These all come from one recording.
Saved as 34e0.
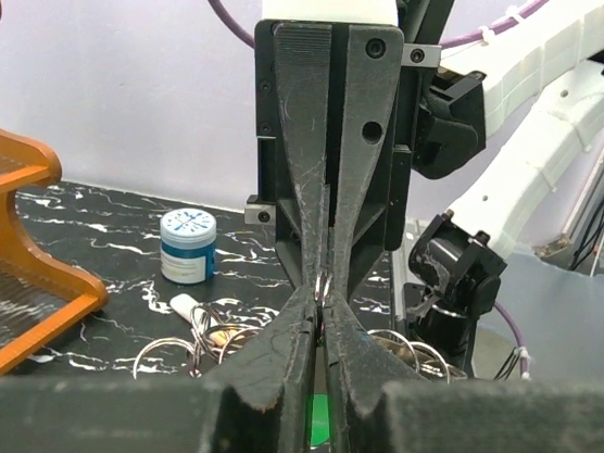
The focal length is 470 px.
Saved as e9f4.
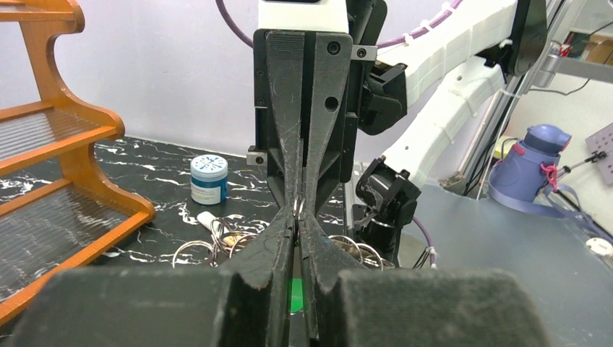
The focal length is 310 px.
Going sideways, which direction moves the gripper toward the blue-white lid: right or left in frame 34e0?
Left.
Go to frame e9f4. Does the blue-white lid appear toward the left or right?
Left.
